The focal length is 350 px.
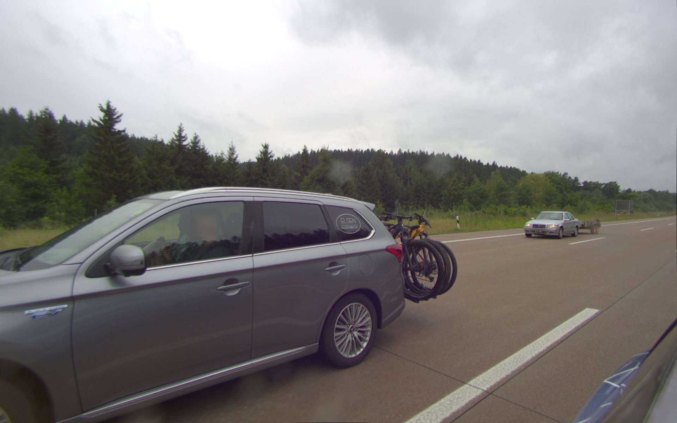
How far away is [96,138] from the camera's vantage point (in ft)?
120

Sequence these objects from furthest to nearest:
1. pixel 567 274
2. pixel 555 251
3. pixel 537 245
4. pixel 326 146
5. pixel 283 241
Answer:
pixel 326 146, pixel 537 245, pixel 555 251, pixel 567 274, pixel 283 241

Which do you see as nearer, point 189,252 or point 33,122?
point 189,252

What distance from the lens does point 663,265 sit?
937 centimetres

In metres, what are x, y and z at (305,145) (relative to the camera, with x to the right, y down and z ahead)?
(-5.03, -10.52, 62.08)

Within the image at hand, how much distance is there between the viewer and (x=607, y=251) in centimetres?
1242

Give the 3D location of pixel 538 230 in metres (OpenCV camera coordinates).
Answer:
(11.01, 1.20, 18.79)

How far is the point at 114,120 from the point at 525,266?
41.5 meters

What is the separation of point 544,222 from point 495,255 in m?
9.75

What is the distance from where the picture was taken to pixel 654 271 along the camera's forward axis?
833 cm

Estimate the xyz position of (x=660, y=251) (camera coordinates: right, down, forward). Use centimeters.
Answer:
(1171, 150, 1257)

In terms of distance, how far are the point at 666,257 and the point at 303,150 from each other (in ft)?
180

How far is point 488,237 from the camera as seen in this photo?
1785 centimetres

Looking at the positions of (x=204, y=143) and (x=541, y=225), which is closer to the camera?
(x=541, y=225)

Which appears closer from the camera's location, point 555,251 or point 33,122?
point 555,251

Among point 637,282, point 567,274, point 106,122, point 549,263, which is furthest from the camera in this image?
point 106,122

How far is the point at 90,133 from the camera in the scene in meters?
36.1

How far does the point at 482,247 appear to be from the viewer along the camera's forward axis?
43.1 ft

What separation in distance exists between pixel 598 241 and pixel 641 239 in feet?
11.9

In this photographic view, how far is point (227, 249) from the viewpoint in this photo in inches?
157

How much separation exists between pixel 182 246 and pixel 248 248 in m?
1.14

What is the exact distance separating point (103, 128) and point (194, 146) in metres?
17.1

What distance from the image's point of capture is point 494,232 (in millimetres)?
21044
